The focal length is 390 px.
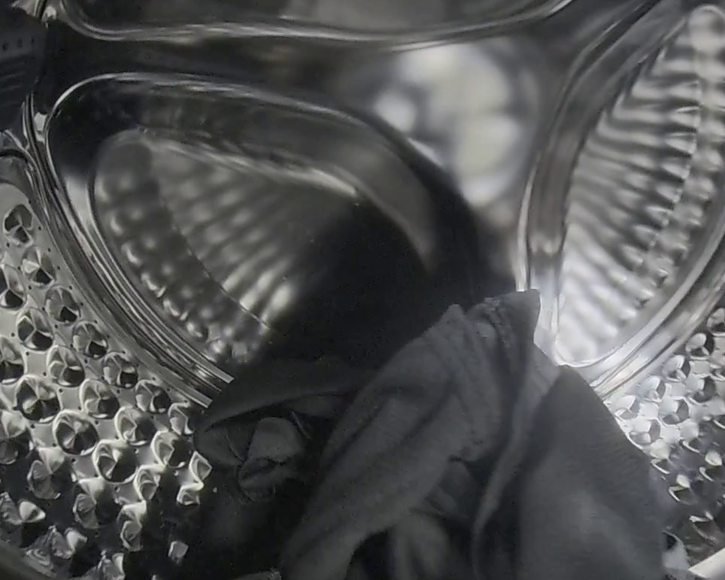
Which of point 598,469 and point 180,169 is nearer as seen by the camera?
point 598,469

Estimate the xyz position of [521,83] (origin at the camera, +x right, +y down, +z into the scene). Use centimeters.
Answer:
(7.9, -11.6, 19.3)

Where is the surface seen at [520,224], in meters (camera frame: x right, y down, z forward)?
(0.091, -0.042, 0.221)

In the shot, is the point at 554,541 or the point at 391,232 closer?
the point at 554,541

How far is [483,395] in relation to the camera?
0.11 m

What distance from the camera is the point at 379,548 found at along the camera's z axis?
0.10 metres

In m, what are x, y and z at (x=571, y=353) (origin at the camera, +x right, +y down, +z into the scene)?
(0.146, 0.042, 0.247)

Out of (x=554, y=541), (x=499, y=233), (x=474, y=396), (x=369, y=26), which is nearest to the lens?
(x=554, y=541)

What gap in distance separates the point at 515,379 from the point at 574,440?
0.03m

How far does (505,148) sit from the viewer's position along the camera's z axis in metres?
0.21

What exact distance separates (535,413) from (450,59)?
0.18 metres

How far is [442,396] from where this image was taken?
0.362 ft

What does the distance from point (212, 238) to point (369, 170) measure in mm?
108

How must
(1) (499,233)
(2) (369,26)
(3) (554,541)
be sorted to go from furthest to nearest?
1. (1) (499,233)
2. (2) (369,26)
3. (3) (554,541)

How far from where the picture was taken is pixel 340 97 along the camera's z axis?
0.688 ft

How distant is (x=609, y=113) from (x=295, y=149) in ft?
0.60

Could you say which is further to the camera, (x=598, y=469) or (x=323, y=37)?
(x=323, y=37)

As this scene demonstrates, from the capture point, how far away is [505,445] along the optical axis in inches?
3.79

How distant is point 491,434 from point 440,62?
18.6cm

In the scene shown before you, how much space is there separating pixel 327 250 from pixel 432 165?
7.8 centimetres

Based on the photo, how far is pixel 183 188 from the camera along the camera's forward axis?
242 millimetres

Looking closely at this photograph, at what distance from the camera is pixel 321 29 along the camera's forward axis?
19.3 centimetres

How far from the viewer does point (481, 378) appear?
0.361 ft
